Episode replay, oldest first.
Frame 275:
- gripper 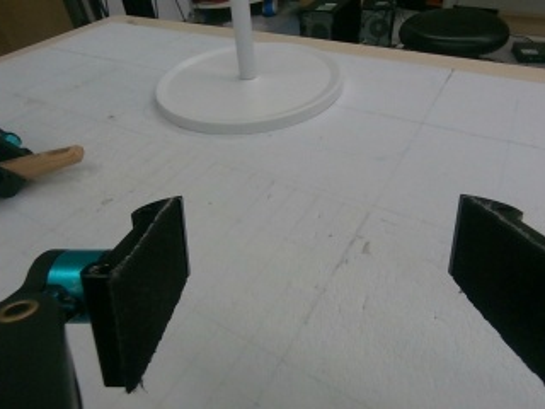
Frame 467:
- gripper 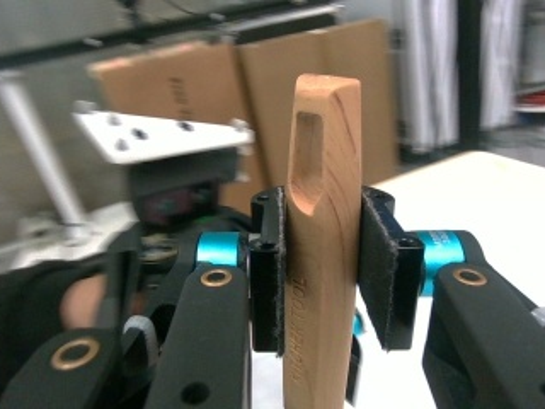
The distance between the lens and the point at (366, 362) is 32.8 centimetres.
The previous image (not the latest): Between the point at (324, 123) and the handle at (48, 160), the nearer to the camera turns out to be the handle at (48, 160).
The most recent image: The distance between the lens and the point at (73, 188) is 235.9 centimetres.
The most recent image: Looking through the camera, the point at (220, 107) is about 181.4 centimetres away.
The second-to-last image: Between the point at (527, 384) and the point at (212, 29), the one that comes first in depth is the point at (527, 384).
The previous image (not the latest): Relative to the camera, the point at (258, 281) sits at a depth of 22.2 centimetres.
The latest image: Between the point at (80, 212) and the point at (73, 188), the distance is 28.8 centimetres.
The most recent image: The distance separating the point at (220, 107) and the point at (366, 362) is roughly 164.2 centimetres.
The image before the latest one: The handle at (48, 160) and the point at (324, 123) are 23.7 centimetres apart.
